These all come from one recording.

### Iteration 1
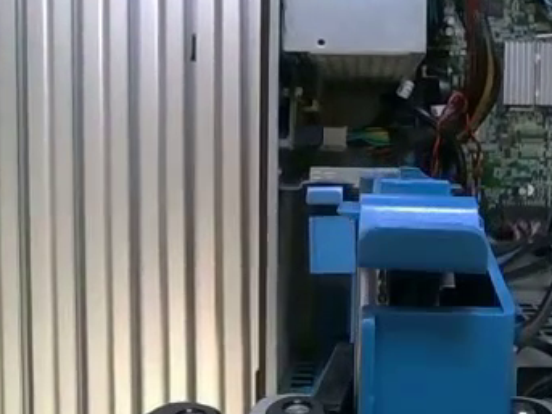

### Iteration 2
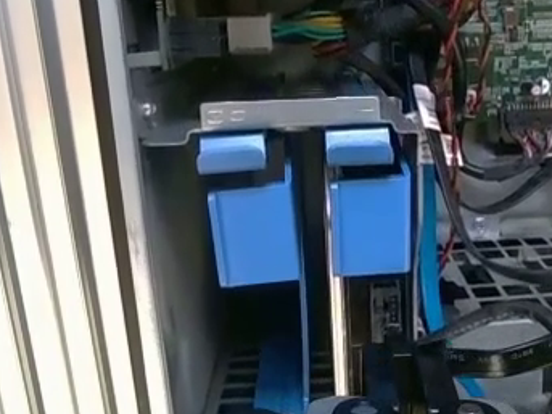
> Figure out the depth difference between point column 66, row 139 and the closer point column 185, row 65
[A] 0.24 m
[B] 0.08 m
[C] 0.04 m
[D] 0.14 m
[D]
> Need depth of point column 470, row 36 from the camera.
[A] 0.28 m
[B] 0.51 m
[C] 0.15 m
[A]
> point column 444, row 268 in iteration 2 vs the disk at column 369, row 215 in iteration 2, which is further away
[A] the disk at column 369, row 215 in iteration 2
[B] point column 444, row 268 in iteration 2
[B]
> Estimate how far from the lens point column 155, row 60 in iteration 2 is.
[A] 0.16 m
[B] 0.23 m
[A]
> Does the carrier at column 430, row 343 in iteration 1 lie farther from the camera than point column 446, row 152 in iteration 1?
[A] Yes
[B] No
[B]
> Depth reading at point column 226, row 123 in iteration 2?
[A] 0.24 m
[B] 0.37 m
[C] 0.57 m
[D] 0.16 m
[D]
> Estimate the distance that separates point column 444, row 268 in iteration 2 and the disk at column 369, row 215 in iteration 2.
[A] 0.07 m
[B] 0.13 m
[B]
